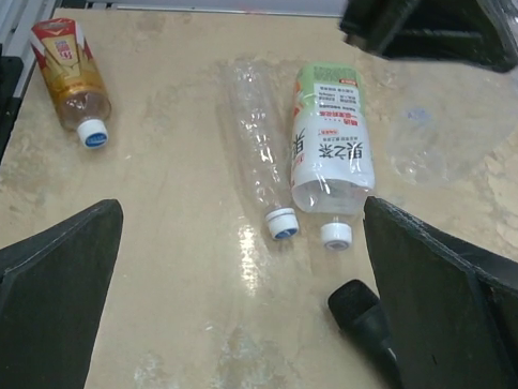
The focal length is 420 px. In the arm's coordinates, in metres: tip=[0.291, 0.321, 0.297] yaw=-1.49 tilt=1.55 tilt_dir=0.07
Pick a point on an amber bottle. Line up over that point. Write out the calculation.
Amber bottle: pixel (66, 71)
Where the gripper would land: (214, 375)
Gap right in the picture ≈ -0.185 m
Gap up in the picture ≈ 0.300 m
Picture right, in the arm's axes = (cos(yaw), sin(yaw)) = (cos(-1.49), sin(-1.49)) = (0.081, -0.997)
Picture up, in the arm's axes = (-sin(yaw), cos(yaw)) = (0.997, 0.081)
Move = gap right × picture right + gap up × picture up = -0.185 × (0.081, -0.997) + 0.300 × (0.997, 0.081) = (0.284, 0.209) m
Target = tip + move = (0.291, 0.321) + (0.284, 0.209) = (0.575, 0.530) m
Length of the move = √(0.284² + 0.209²) = 0.353 m
Lined up to begin with (within 0.02 m)? 0.353 ≥ 0.02, so no
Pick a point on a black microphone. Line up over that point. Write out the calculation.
Black microphone: pixel (365, 317)
Where the gripper would land: (214, 375)
Gap right in the picture ≈ 0.126 m
Gap up in the picture ≈ 0.038 m
Picture right, in the arm's axes = (cos(yaw), sin(yaw)) = (cos(-1.49), sin(-1.49)) = (0.081, -0.997)
Picture up, in the arm's axes = (-sin(yaw), cos(yaw)) = (0.997, 0.081)
Move = gap right × picture right + gap up × picture up = 0.126 × (0.081, -0.997) + 0.038 × (0.997, 0.081) = (0.048, -0.123) m
Target = tip + move = (0.291, 0.321) + (0.048, -0.123) = (0.339, 0.198) m
Length of the move = √(0.048² + (-0.123)²) = 0.132 m
Lined up to begin with (within 0.02 m)? 0.132 ≥ 0.02, so no
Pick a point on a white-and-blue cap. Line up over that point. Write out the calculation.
White-and-blue cap: pixel (278, 223)
Where the gripper would land: (214, 375)
Gap right in the picture ≈ 0.058 m
Gap up in the picture ≈ 0.135 m
Picture right, in the arm's axes = (cos(yaw), sin(yaw)) = (cos(-1.49), sin(-1.49)) = (0.081, -0.997)
Picture up, in the arm's axes = (-sin(yaw), cos(yaw)) = (0.997, 0.081)
Move = gap right × picture right + gap up × picture up = 0.058 × (0.081, -0.997) + 0.135 × (0.997, 0.081) = (0.139, -0.047) m
Target = tip + move = (0.291, 0.321) + (0.139, -0.047) = (0.430, 0.274) m
Length of the move = √(0.139² + (-0.047)²) = 0.147 m
Lined up to begin with (within 0.02 m)? 0.147 ≥ 0.02, so no
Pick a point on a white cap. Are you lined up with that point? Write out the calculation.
White cap: pixel (335, 235)
Where the gripper would land: (214, 375)
Gap right in the picture ≈ 0.108 m
Gap up in the picture ≈ 0.113 m
Picture right, in the arm's axes = (cos(yaw), sin(yaw)) = (cos(-1.49), sin(-1.49)) = (0.081, -0.997)
Picture up, in the arm's axes = (-sin(yaw), cos(yaw)) = (0.997, 0.081)
Move = gap right × picture right + gap up × picture up = 0.108 × (0.081, -0.997) + 0.113 × (0.997, 0.081) = (0.121, -0.099) m
Target = tip + move = (0.291, 0.321) + (0.121, -0.099) = (0.412, 0.222) m
Length of the move = √(0.121² + (-0.099)²) = 0.156 m
Lined up (within 0.02 m)? 0.156 ≥ 0.02, so no
